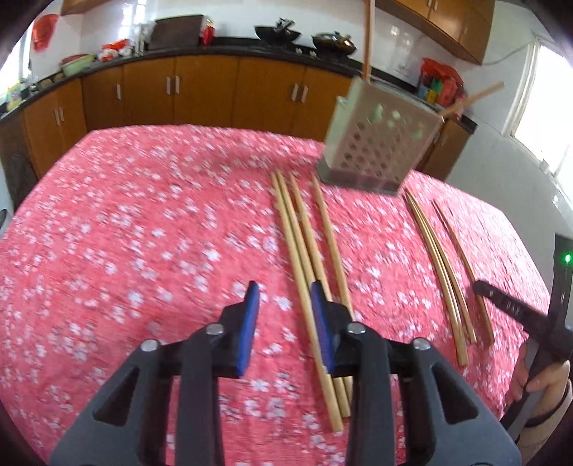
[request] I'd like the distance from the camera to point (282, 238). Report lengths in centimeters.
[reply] Roughly 19.8 centimeters
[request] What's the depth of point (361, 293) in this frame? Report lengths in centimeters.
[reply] Roughly 17.5 centimeters
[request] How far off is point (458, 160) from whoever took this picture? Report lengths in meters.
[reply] Roughly 1.453 meters
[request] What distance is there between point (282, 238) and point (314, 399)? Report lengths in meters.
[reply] Roughly 0.136 meters
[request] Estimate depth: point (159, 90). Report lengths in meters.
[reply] Roughly 0.936 meters
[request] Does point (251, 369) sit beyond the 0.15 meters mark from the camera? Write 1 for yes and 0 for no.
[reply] 0
